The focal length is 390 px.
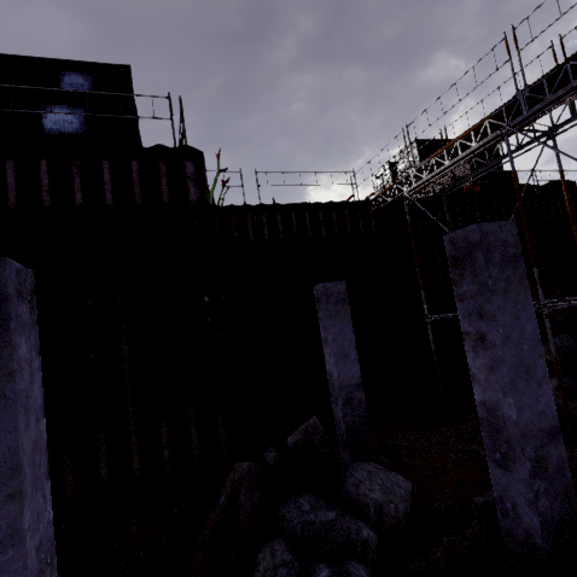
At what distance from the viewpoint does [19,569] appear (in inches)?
110

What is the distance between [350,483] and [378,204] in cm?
1038

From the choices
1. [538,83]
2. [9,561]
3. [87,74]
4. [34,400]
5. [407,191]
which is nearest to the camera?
[9,561]

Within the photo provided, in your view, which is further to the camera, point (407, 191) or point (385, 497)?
point (407, 191)

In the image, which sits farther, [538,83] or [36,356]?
[538,83]

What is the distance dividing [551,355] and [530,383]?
946 centimetres

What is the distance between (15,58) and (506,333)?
1525 centimetres

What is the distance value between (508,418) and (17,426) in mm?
4527

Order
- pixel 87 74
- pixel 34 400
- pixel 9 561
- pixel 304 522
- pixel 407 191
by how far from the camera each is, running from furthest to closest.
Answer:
pixel 87 74
pixel 407 191
pixel 304 522
pixel 34 400
pixel 9 561

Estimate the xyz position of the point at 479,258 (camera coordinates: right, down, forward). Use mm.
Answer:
(2243, -353, 4254)

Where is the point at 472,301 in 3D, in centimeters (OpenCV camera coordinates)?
(225, 14, 445)

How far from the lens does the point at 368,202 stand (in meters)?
13.8

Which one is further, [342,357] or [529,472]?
[342,357]

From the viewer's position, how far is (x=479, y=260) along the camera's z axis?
4.25 metres

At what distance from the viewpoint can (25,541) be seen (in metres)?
2.83

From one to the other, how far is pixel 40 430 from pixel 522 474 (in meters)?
4.67

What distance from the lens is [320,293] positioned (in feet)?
30.1

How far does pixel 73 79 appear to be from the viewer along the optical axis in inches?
496

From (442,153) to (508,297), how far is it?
7.43 metres

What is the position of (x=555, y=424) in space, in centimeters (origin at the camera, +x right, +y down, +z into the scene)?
(308, 154, 418)

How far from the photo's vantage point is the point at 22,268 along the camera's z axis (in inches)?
130

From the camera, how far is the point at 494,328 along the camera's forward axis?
4.18 meters

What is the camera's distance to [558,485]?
13.4 ft
